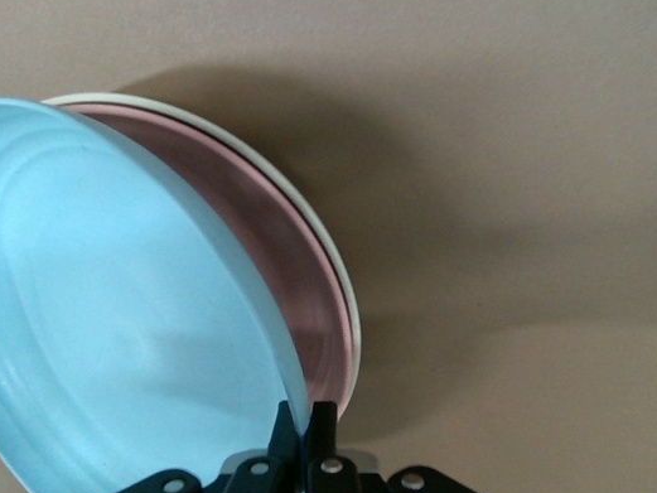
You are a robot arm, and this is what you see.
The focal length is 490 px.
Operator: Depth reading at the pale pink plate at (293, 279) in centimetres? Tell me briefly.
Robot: It's roughly 19.4 centimetres from the lens.
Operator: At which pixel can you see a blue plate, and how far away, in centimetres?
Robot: (98, 309), 19.0 centimetres
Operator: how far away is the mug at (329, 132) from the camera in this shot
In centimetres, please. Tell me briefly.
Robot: I can't find the mug in this picture.
